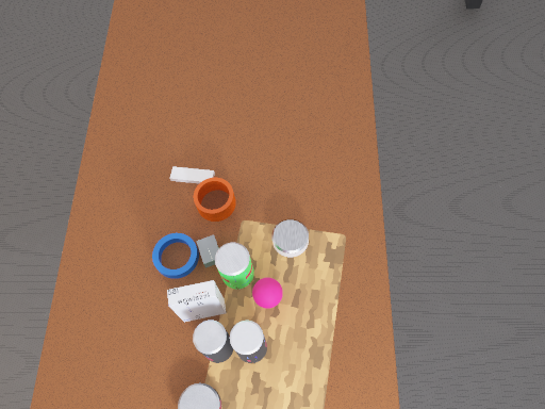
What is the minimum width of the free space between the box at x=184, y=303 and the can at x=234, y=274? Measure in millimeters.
28 millimetres
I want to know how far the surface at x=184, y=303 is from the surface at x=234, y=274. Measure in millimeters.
120 millimetres
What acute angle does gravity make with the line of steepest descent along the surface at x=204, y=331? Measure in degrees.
89 degrees
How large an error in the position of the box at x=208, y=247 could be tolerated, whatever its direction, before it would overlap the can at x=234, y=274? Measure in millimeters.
10 millimetres
